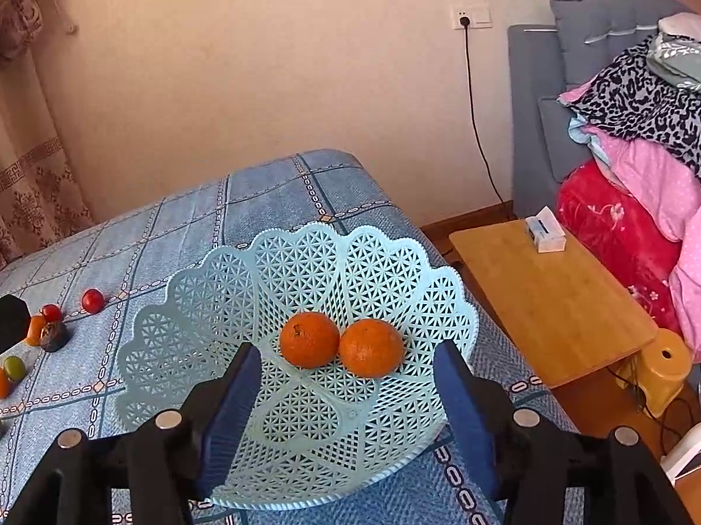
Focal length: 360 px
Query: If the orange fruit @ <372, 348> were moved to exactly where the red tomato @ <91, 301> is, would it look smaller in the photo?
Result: yes
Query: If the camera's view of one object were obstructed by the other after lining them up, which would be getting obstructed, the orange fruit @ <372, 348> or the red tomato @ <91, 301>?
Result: the red tomato
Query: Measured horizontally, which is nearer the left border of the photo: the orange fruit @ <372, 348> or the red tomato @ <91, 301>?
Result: the red tomato
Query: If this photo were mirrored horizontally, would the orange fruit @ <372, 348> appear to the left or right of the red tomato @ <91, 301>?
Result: left
